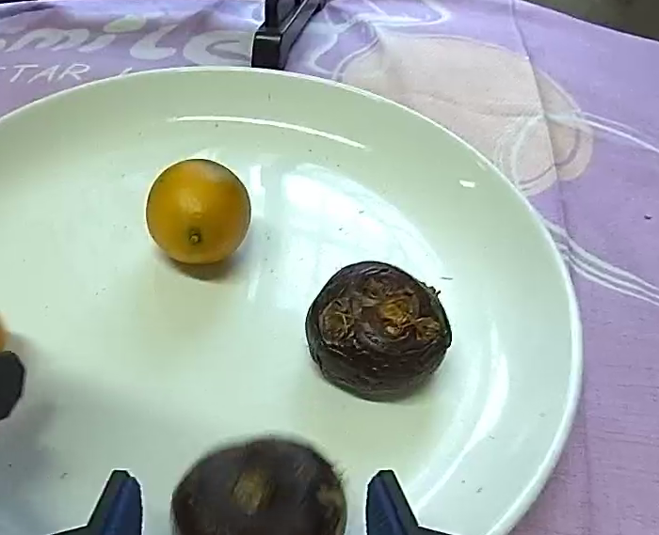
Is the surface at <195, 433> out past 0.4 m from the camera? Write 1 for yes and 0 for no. 0
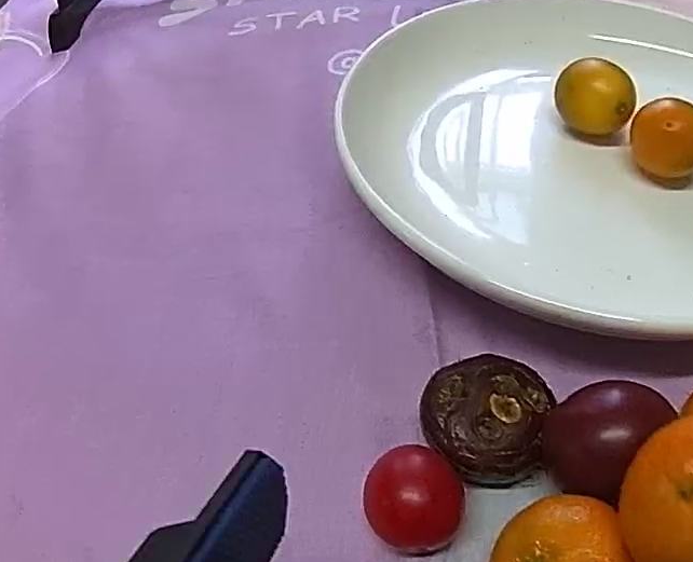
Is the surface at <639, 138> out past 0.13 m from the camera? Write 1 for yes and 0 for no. 1
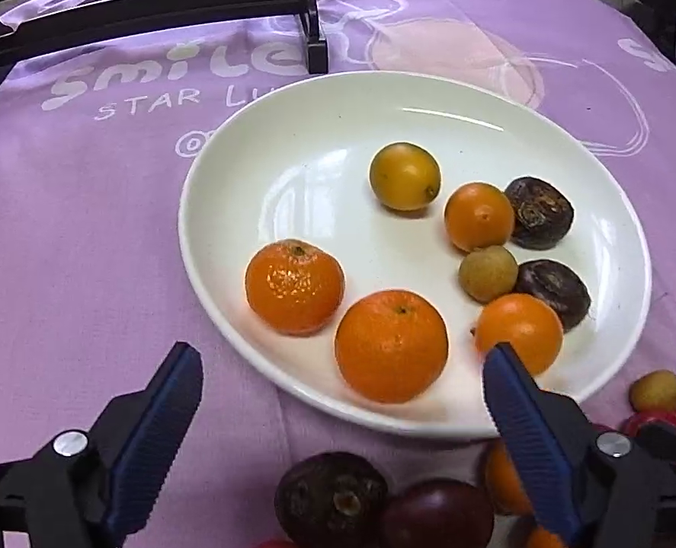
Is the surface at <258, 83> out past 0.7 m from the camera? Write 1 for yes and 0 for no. 0
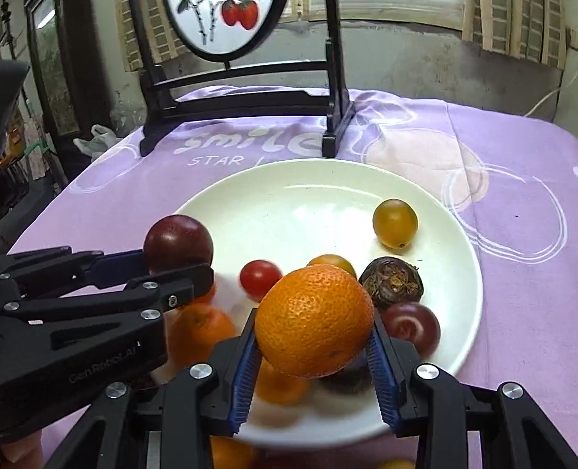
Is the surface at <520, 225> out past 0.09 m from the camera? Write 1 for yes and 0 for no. 1
